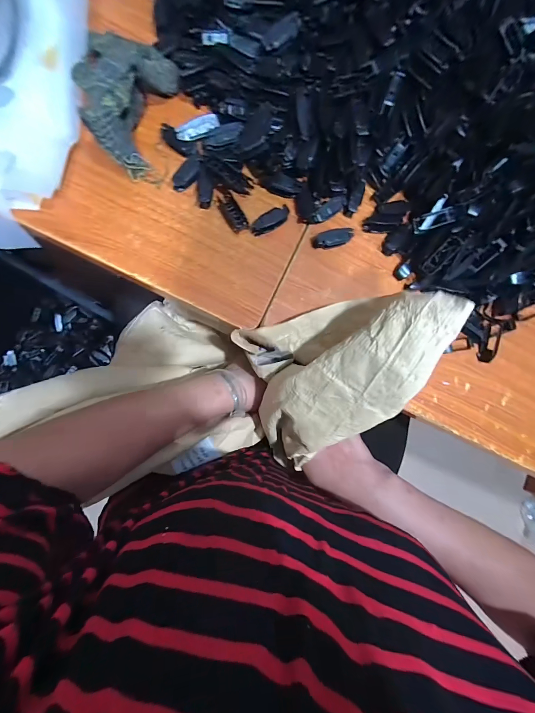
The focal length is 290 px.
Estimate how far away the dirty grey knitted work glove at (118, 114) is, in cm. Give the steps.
Edges: (152, 46), (113, 159)
Physical span ≈ 12.8 cm
Span in the image = √((152 - 113)² + (159 - 46)²) = 120 px
Depth = focal length × physical span / span in the image = 290 × 12.8 / 120 = 30.9 cm
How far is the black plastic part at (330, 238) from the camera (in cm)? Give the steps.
Edges: (311, 243), (353, 234)
Physical span ≈ 5.4 cm
Span in the image = √((353 - 311)² + (243 - 234)²) = 43 px
Depth = focal length × physical span / span in the image = 290 × 5.4 / 43 = 36.4 cm
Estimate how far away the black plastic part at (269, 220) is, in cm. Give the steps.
Edges: (250, 232), (289, 210)
Physical span ≈ 5.4 cm
Span in the image = √((289 - 250)² + (232 - 210)²) = 45 px
Depth = focal length × physical span / span in the image = 290 × 5.4 / 45 = 34.8 cm
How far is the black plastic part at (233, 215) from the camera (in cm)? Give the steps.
Edges: (221, 193), (243, 230)
Physical span ≈ 5.2 cm
Span in the image = √((243 - 221)² + (230 - 193)²) = 43 px
Depth = focal length × physical span / span in the image = 290 × 5.2 / 43 = 35.1 cm
